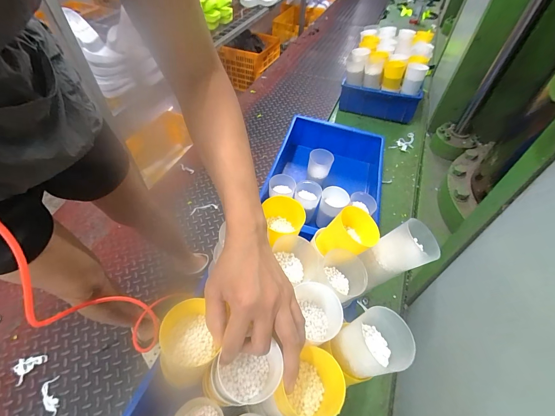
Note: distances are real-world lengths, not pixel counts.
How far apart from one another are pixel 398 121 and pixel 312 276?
0.90 m

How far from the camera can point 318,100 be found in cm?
200.7

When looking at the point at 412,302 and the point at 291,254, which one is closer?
the point at 291,254

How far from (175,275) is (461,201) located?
3.051 feet

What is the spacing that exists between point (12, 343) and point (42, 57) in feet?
3.17

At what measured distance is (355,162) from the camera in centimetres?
81.7

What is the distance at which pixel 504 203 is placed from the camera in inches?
12.84

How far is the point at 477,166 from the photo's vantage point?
72.8 centimetres

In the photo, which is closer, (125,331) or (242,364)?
(242,364)

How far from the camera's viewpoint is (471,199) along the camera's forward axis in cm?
65.7

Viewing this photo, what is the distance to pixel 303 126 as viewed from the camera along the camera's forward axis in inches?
33.65

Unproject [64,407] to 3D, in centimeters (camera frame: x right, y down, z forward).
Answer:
(-60.6, 56.9, 79.7)

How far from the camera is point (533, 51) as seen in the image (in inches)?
32.06

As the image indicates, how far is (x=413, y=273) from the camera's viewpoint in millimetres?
586

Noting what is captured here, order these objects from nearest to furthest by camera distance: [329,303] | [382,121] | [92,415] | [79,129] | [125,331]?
[329,303] → [79,129] → [92,415] → [125,331] → [382,121]

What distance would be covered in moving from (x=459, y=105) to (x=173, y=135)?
182.2 cm

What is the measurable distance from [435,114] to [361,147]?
30.9cm

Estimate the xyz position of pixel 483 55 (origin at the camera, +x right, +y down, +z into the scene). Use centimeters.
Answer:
(54.9, -40.7, 74.6)

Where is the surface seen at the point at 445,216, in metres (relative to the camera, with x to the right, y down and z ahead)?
(0.410, 0.021, 0.683)

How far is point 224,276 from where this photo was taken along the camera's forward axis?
0.28m

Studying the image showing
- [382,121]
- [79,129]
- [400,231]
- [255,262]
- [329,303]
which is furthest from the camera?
[382,121]

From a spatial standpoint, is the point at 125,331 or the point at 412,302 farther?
the point at 125,331

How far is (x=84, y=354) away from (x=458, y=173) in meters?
1.21
